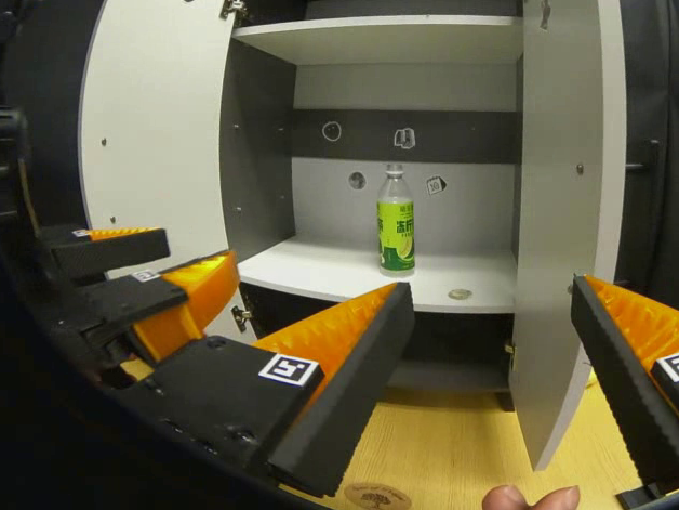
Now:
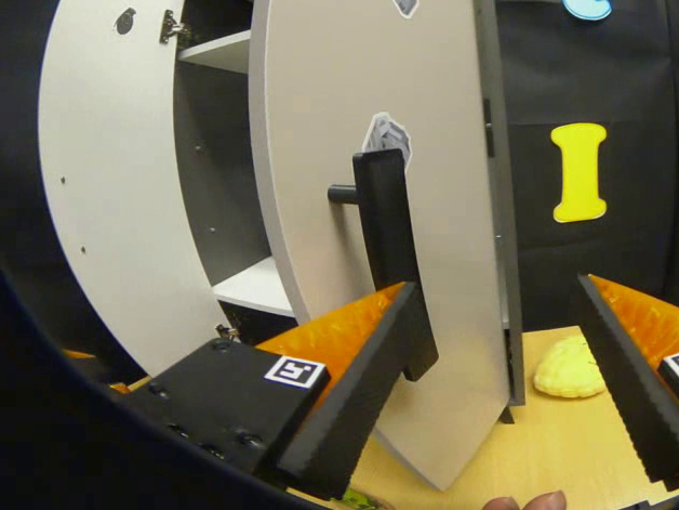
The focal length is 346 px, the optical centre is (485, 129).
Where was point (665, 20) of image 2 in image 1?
[667, 55]
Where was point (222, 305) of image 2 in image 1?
[240, 286]
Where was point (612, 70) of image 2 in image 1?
hidden
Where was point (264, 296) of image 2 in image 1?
[286, 278]
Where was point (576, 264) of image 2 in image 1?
hidden
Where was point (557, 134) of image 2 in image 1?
hidden
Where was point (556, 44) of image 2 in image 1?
hidden
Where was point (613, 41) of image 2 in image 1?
hidden
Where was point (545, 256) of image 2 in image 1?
hidden
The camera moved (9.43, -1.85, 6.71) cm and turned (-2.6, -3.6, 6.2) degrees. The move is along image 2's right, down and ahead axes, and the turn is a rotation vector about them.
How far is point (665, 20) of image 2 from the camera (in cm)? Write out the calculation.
Same point in image 1: (667, 55)
Lens distortion: too large to triangulate
Depth by eye ≈ 101.3 cm
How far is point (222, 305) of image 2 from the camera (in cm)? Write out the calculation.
Same point in image 1: (240, 286)
Lens distortion: too large to triangulate
Depth by eye ≈ 39.2 cm
